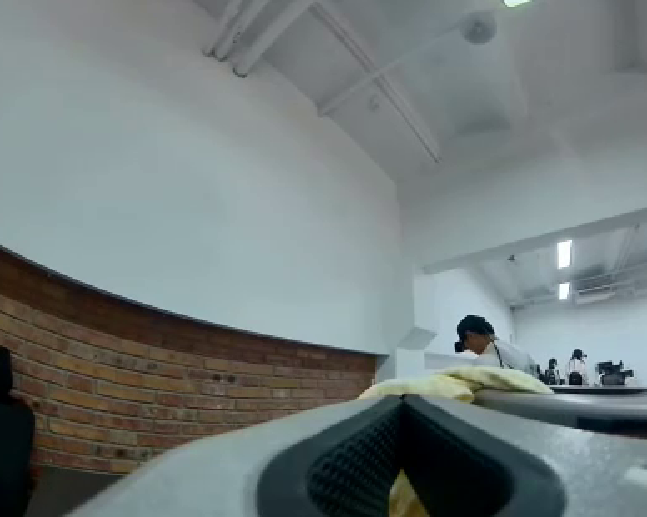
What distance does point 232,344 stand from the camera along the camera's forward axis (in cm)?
123.9

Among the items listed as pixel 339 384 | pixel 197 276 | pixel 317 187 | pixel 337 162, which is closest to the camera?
pixel 197 276

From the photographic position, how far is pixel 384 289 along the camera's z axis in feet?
6.471

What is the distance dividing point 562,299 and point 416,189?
5.218 meters

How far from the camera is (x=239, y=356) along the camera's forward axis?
1.242 metres

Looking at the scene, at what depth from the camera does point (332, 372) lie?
5.158 feet

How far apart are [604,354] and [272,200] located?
7.086 metres

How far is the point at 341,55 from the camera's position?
153.5cm

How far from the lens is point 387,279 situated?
203.3cm

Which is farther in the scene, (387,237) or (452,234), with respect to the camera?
(387,237)

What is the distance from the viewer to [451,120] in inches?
75.16

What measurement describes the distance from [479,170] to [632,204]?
1240 mm

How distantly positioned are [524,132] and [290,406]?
8.828ft

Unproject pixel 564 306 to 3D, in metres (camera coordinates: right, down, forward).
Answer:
(5.733, 1.122, 4.176)

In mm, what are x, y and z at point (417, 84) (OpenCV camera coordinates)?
(653, -1412, 1699)

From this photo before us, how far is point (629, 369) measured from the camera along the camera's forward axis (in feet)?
8.220

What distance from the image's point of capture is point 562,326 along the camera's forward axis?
4.070 metres

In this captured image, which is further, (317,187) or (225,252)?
(317,187)

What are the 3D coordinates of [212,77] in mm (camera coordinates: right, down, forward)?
(-698, -1028, 1333)

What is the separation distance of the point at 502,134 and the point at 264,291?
226.9 cm

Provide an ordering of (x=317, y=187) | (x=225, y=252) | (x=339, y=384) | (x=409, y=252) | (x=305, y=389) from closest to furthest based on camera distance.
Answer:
(x=225, y=252) → (x=305, y=389) → (x=339, y=384) → (x=317, y=187) → (x=409, y=252)

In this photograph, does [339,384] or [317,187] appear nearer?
[339,384]

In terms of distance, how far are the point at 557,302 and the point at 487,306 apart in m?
2.689
